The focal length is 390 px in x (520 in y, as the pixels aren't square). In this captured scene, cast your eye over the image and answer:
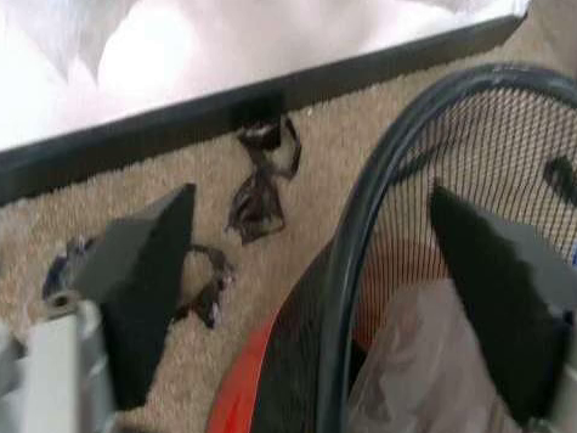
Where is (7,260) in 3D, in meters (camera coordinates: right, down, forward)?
(-0.219, 0.026, 0.302)

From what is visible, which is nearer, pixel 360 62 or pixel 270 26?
pixel 270 26

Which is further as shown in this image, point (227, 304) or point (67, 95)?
point (227, 304)

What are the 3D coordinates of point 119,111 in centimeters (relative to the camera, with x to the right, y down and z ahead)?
(-13.4, -6.2, 30.9)

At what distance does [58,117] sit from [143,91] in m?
0.06

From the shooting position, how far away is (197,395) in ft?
1.08

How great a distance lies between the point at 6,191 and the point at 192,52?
16.4cm

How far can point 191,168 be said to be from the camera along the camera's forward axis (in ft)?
1.26

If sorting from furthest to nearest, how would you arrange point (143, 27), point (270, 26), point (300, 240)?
point (300, 240), point (270, 26), point (143, 27)

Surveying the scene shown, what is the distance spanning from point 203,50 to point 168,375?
0.650ft

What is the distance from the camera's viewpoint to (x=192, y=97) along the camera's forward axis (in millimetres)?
345

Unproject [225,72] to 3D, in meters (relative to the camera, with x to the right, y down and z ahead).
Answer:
(-0.055, -0.094, 0.342)

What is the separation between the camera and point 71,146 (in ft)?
0.99

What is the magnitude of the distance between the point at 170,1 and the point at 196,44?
1.80 inches

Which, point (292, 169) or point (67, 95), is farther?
point (292, 169)

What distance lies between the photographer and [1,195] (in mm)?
298

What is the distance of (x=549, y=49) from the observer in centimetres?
69.5

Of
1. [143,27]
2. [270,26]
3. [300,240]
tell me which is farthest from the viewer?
[300,240]

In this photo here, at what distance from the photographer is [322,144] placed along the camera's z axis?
455 mm

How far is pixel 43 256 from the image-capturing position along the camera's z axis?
1.023 ft

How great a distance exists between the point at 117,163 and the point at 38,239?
7.7 cm

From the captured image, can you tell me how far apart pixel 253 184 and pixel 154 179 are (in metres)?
0.10

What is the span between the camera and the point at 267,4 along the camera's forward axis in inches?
11.71
